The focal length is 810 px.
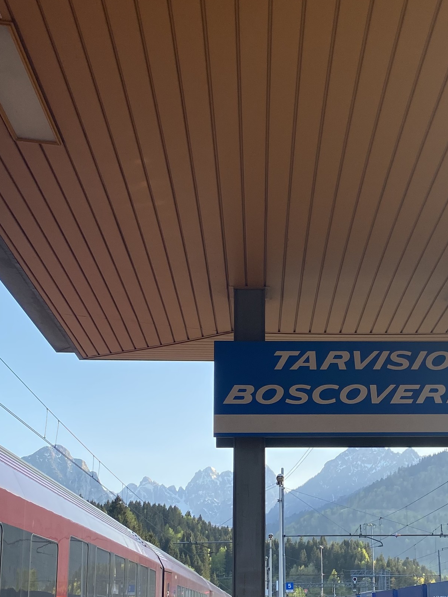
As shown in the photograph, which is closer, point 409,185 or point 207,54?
point 207,54

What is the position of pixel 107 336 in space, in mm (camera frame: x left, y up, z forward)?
(1161, -399, 8434)

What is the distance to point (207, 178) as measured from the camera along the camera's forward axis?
569cm

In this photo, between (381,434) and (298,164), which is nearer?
(298,164)

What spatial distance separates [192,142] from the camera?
5.32 meters

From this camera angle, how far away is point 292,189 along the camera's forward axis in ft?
19.0

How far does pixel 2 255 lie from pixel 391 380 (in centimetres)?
327

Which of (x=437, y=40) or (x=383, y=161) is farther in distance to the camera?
(x=383, y=161)

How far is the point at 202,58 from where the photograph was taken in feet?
15.1

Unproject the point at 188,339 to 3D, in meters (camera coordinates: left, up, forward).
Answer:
(0.36, -0.44, 8.65)

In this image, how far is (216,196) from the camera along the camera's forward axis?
5.88 m

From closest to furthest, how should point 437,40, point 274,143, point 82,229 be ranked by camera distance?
point 437,40
point 274,143
point 82,229

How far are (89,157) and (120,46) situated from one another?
1.09 m

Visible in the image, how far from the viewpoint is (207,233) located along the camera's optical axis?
640 cm

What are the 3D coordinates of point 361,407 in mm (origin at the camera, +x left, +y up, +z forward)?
(-1134, -892, 6577)

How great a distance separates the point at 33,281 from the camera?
23.5ft

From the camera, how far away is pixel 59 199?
595 centimetres

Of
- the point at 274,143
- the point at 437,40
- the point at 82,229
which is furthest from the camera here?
the point at 82,229

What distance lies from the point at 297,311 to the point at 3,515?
3.36 m

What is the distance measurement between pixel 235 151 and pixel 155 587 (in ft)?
51.0

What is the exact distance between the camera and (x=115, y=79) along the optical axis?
15.7 feet

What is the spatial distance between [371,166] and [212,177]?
1064mm

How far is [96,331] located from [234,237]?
243 cm
